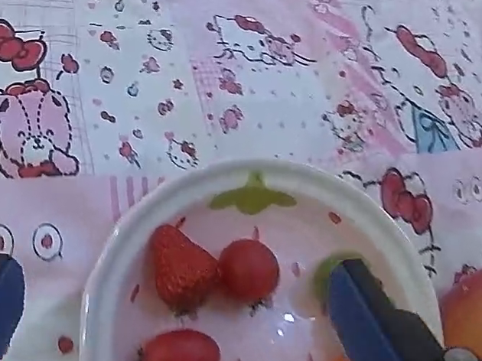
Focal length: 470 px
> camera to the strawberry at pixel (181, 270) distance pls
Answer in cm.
21.3
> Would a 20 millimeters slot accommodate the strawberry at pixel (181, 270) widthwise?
no
